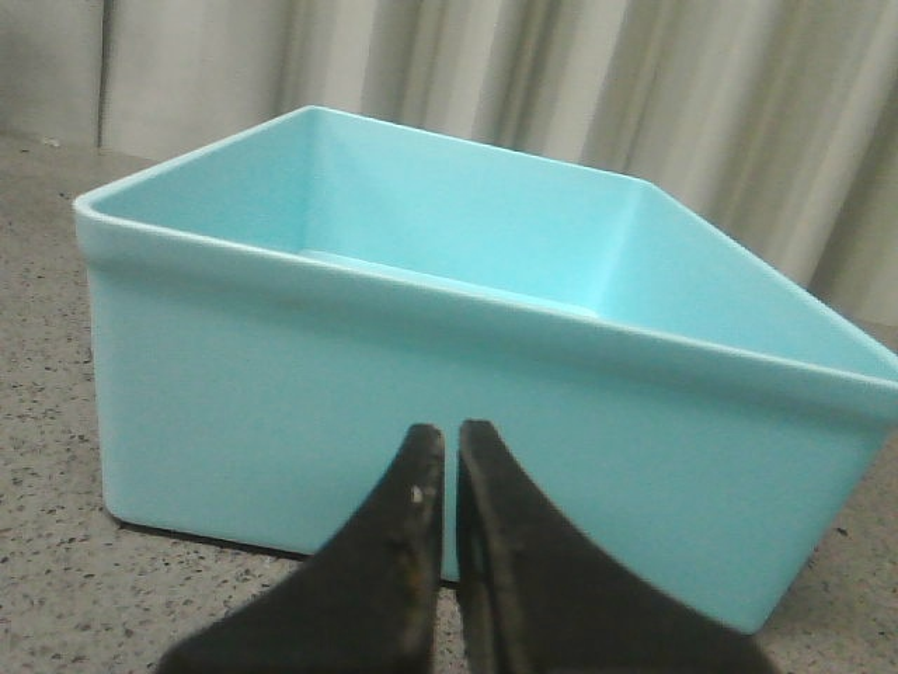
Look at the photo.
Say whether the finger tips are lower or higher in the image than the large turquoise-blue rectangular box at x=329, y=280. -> Lower.
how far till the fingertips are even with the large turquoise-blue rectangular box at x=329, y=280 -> 77 millimetres.
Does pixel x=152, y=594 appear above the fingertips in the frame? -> No.
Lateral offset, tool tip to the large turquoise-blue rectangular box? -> 31 millimetres left.
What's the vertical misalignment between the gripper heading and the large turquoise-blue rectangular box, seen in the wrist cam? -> 15 millimetres up.
